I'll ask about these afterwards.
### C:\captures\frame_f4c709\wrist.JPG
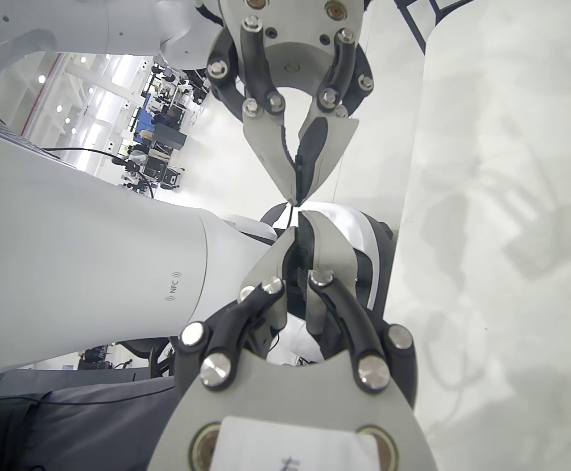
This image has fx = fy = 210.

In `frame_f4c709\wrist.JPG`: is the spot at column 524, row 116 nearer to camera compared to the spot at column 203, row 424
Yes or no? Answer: No.
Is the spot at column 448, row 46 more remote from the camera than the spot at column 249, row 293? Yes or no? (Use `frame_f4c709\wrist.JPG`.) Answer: Yes.
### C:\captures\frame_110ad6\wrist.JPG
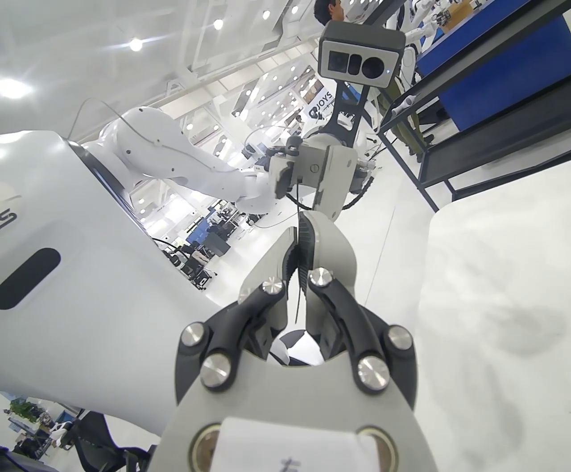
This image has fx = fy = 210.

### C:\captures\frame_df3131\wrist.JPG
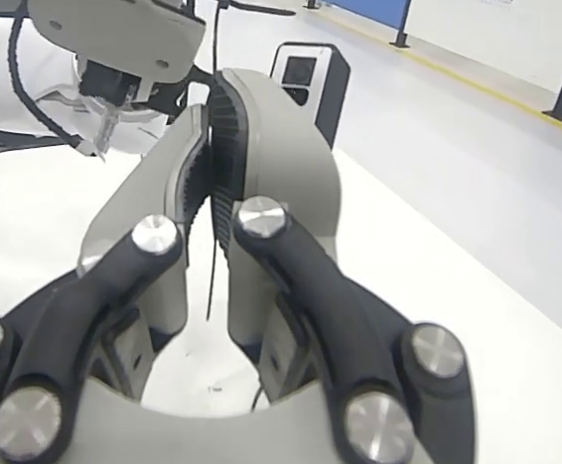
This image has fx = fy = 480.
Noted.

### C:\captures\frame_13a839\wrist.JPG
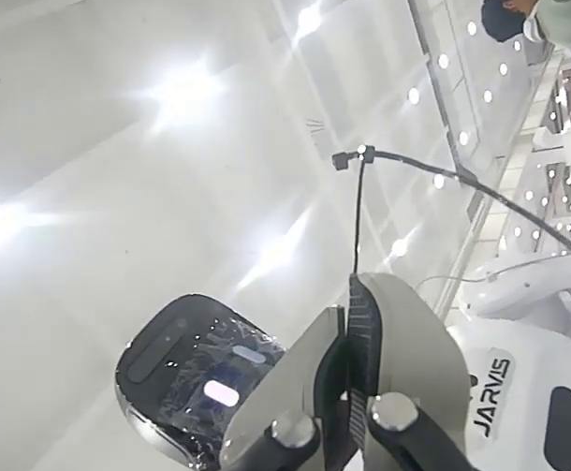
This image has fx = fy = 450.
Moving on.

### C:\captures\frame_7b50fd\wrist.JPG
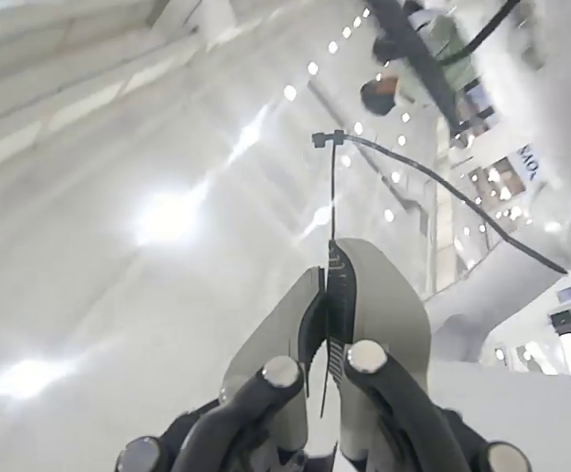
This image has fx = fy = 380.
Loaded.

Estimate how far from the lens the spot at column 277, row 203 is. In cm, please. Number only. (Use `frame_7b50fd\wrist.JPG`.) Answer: 561.3
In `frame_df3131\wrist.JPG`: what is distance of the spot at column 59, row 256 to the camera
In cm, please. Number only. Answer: 55.5
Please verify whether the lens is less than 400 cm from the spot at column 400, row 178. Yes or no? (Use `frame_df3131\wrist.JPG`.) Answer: Yes.
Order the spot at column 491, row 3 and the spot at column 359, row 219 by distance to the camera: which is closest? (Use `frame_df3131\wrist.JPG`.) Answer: spot at column 359, row 219
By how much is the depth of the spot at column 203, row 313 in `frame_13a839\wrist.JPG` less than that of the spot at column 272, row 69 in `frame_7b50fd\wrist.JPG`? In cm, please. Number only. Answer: 581.4
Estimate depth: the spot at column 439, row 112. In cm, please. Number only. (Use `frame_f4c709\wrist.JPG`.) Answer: 26.6
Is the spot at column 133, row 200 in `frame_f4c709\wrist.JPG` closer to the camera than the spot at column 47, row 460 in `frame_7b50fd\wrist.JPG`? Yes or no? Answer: Yes.
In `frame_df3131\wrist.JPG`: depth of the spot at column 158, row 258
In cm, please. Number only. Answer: 8.2
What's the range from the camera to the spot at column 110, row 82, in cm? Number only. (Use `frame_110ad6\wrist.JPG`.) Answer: 304.4
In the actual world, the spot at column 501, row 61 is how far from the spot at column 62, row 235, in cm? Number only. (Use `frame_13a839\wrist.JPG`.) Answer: 684.7
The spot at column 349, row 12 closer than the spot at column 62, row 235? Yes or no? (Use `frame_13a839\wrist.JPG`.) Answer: No.
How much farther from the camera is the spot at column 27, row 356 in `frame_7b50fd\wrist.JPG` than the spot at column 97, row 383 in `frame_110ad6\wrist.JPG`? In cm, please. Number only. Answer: 383.4
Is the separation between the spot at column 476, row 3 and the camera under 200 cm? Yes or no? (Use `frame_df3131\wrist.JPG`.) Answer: No.
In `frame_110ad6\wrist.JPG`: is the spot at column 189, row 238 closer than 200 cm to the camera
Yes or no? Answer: No.
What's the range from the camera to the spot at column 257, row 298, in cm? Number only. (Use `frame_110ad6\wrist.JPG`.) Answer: 8.1
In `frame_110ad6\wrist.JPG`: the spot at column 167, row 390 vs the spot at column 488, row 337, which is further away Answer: spot at column 167, row 390
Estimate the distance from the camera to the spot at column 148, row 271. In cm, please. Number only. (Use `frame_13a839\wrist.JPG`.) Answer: 455.8
